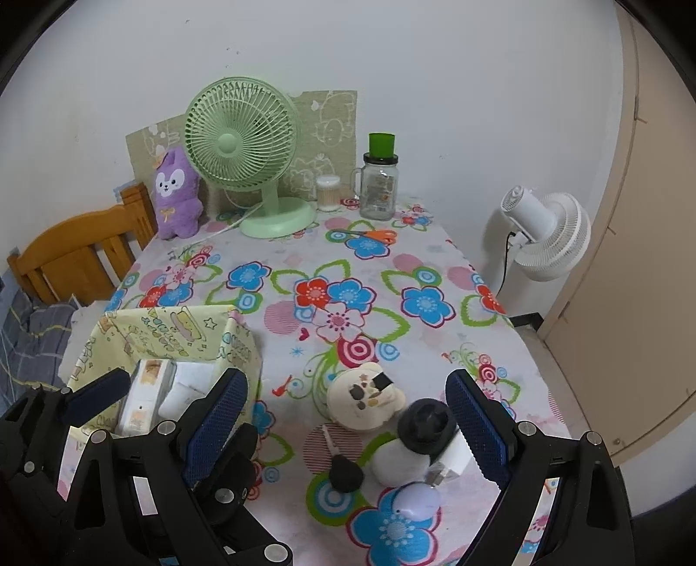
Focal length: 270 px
I need the actual distance from the spot at pixel (527, 151) to the spot at pixel (214, 258), not the on-screen one. [inches]
35 inches.

distance from the spot at pixel (517, 320) to the spot at pixel (534, 342) (inches)?
7 inches.

how far away is the spot at pixel (517, 320) from the camera in this shot
[inches]
47 inches.

Estimate how far from the lens the spot at pixel (413, 138) is. [inches]
22 inches.

Which of the spot at pixel (534, 342) and the spot at pixel (123, 391) is at the front, depth-wise?
The spot at pixel (123, 391).

